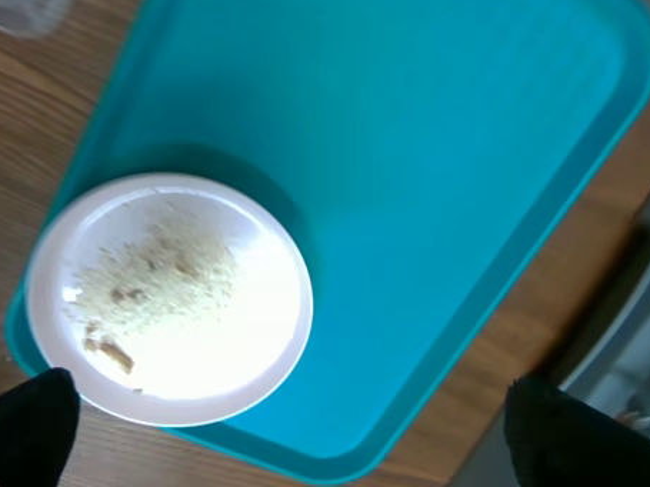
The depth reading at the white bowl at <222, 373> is 33.7 cm.
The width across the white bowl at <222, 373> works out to 18.3 cm.
